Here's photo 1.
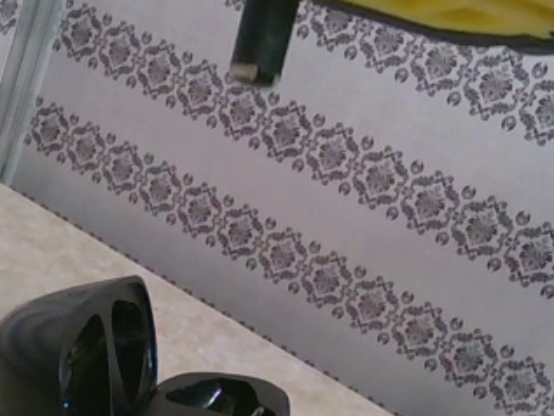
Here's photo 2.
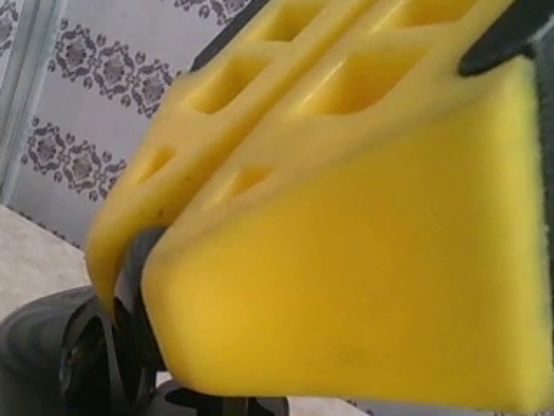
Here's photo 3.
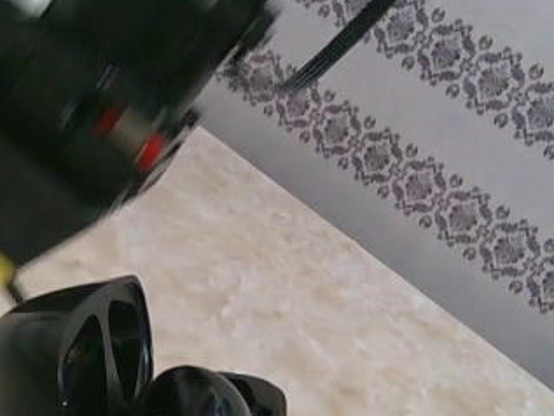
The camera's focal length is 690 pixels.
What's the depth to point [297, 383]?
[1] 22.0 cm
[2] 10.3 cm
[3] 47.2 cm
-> [3]
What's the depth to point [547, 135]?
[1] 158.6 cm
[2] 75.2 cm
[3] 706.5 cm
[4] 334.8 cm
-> [2]
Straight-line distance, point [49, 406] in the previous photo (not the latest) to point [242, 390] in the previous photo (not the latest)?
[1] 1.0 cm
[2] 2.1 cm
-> [2]
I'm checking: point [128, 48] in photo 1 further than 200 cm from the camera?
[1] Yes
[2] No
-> [2]
